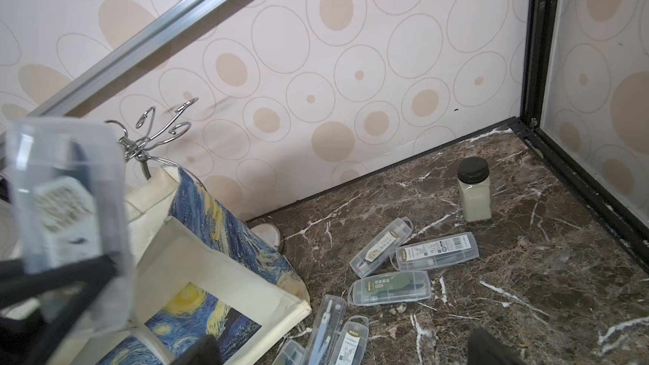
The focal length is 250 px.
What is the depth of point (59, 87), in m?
0.482
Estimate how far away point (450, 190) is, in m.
0.499
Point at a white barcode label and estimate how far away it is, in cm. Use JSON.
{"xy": [457, 243], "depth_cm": 40.5}
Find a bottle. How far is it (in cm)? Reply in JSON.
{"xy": [472, 171], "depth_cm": 37.2}
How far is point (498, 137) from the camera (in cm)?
53.1
